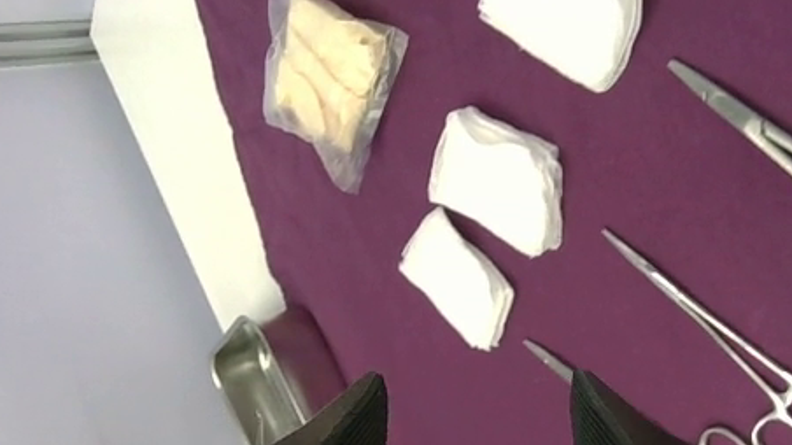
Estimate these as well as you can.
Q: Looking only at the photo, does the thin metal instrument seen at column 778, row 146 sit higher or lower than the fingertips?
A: higher
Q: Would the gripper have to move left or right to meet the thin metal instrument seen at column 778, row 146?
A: right
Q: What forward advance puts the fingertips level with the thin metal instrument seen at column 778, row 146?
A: 10.7 centimetres
